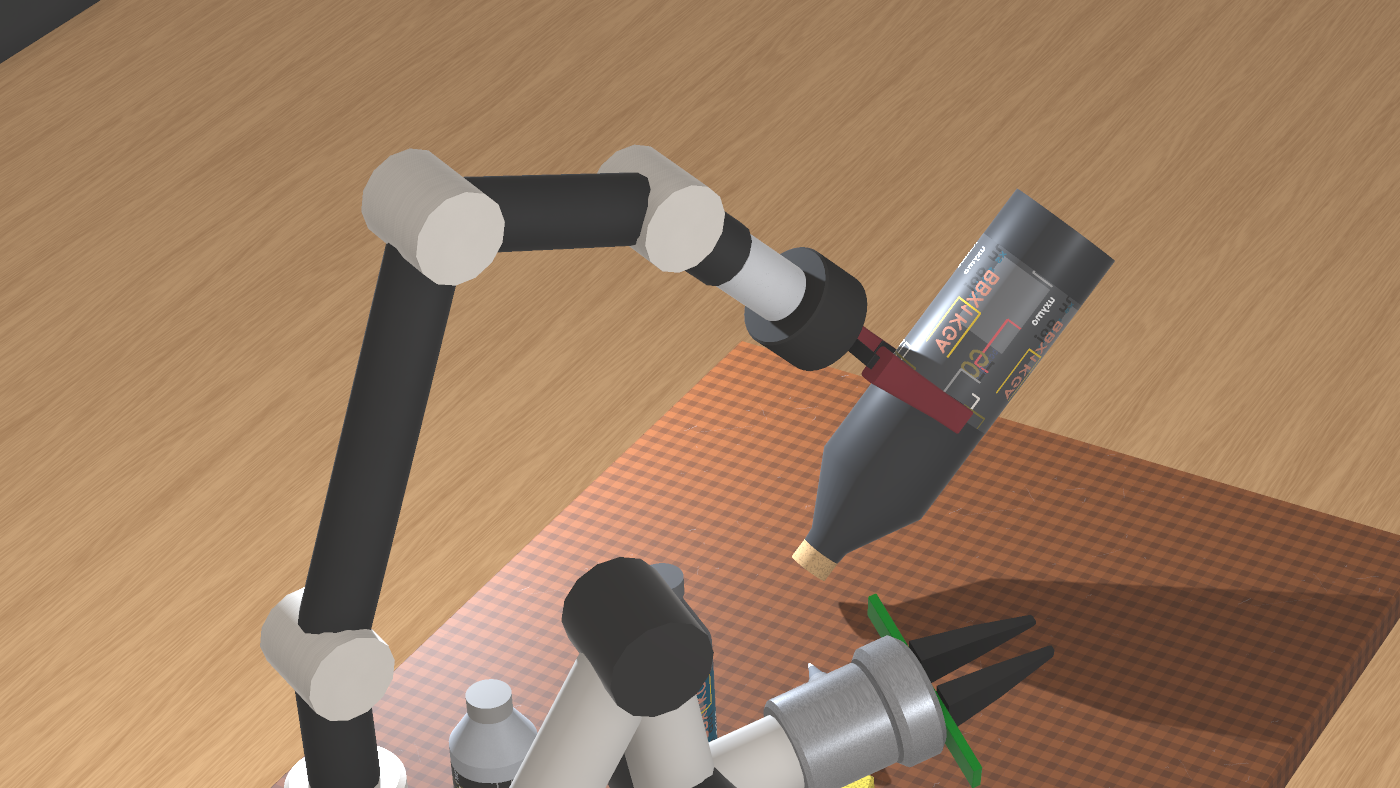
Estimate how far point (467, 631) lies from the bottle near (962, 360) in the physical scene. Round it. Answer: 41 centimeters
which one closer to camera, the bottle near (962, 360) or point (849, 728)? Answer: Point (849, 728)
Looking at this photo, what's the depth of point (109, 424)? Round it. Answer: 384 centimeters
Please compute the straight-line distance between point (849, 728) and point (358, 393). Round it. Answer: 38 centimeters
